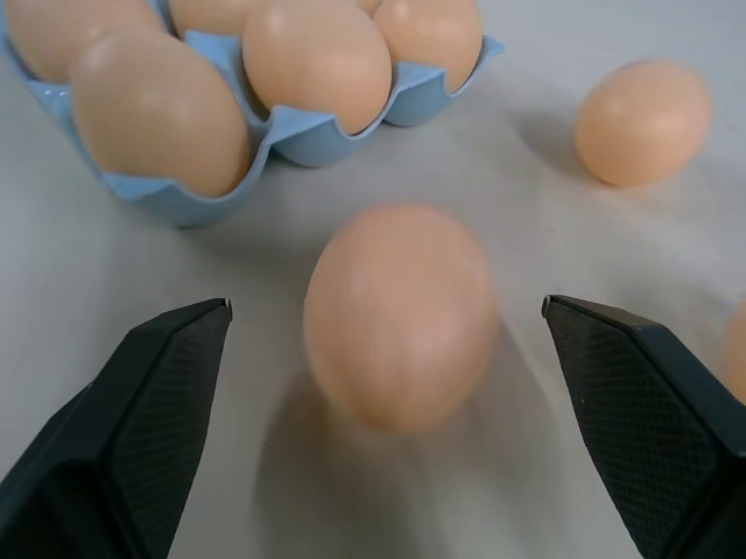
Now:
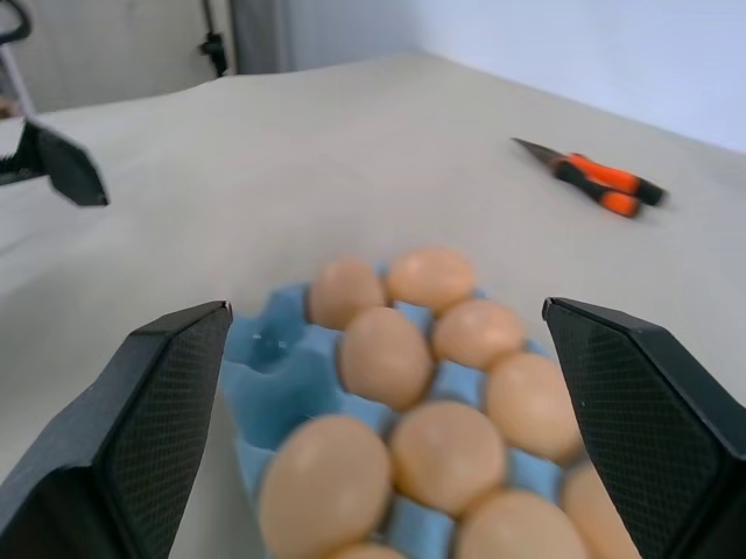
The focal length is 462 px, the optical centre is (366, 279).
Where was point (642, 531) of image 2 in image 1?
on the gripper
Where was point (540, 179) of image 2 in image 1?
out of view
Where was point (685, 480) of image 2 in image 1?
on the gripper
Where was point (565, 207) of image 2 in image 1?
out of view
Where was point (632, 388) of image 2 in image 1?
on the gripper
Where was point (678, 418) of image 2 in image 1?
on the gripper
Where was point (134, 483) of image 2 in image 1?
on the gripper
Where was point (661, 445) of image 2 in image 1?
on the gripper
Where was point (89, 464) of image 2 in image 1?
on the gripper
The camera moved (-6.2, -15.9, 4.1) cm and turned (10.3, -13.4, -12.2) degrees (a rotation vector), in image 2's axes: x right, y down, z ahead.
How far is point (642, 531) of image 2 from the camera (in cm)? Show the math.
Same point in image 1: it moves with the camera, so can't triangulate
Depth: about 6.8 cm
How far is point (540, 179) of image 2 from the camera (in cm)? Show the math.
Same point in image 1: out of view, so can't triangulate
Depth: about 42.0 cm
